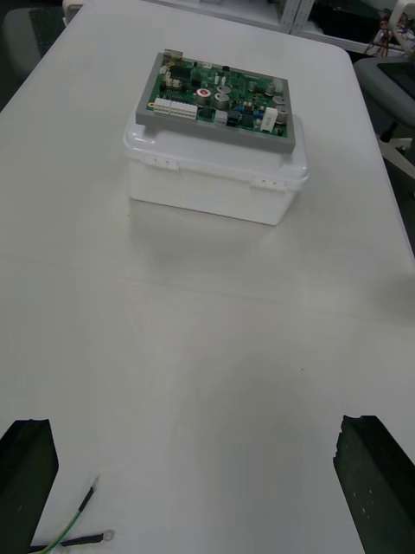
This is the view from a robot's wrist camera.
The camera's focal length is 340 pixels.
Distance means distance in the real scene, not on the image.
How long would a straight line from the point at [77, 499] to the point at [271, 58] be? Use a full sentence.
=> The Euclidean distance from the point at [77, 499] to the point at [271, 58] measures 1.027 metres.
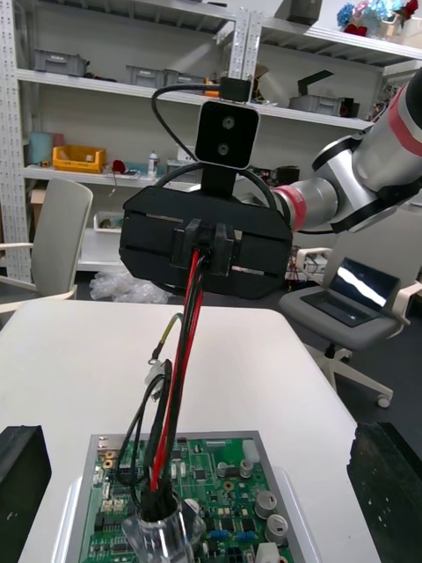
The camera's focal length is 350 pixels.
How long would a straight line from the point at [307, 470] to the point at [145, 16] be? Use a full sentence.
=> The Euclidean distance from the point at [307, 470] to the point at [145, 16] measures 2.907 metres.
